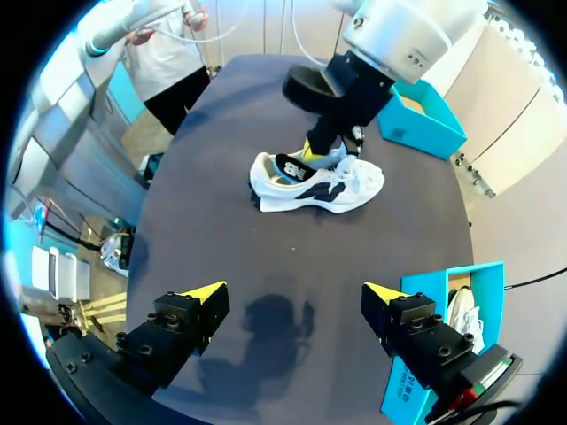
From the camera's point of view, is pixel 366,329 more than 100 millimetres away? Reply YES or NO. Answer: YES
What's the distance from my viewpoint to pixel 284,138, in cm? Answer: 46
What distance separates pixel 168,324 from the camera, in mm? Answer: 56
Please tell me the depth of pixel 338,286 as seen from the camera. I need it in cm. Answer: 35
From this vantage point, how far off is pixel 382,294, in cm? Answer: 9
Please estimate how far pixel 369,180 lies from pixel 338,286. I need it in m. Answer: 0.23
